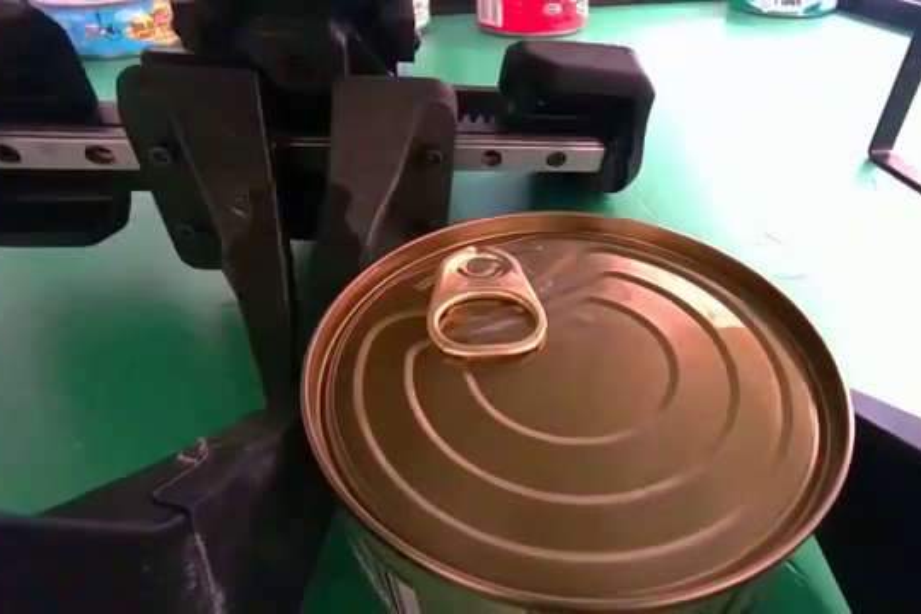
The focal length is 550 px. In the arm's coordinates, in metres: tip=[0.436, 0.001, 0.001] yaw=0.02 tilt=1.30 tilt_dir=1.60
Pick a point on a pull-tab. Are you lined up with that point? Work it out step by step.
Pull-tab: at (485, 307)
Going straight down, the gripper lands at: (574, 402)
Error right in the image ≈ -0.016 m
Error up in the image ≈ 0.001 m
Image right, in the arm's axes = (cos(yaw), sin(yaw)) = (cos(0.02), sin(0.02)) = (1.000, 0.020)
Image up, in the arm's axes = (-sin(yaw), cos(yaw)) = (-0.020, 1.000)
Move = error right × image right + error up × image up = -0.016 × (1.000, 0.020) + 0.001 × (-0.020, 1.000) = (-0.016, 0.001) m
Goal = tip + move = (0.436, 0.001) + (-0.016, 0.001) = (0.420, 0.002) m
Distance to move = √((-0.016)² + 0.001²) = 0.016 m
Lined up (within 0.02 m)? 0.016 < 0.02, so yes
